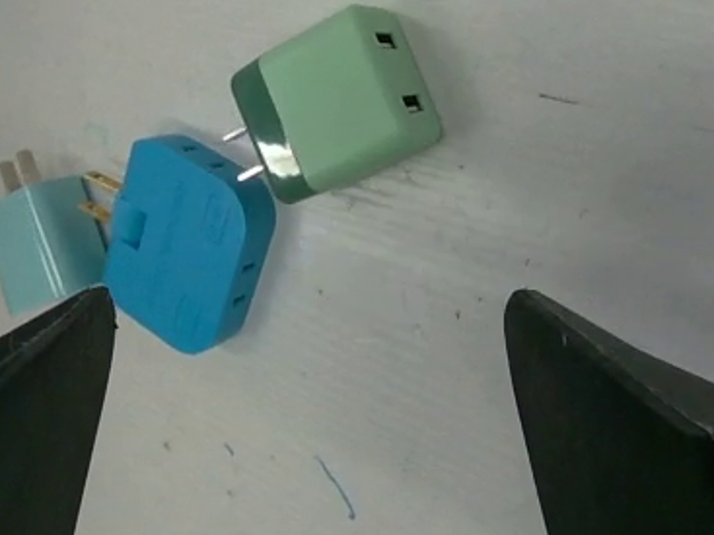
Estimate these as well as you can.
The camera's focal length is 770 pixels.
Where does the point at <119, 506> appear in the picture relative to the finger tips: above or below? Below.
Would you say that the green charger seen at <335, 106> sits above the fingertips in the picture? Yes.
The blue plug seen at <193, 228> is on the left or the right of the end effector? Left.
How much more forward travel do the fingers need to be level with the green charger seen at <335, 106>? 2.6 inches.
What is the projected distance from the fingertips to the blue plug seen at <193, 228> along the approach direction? 2.8 inches.
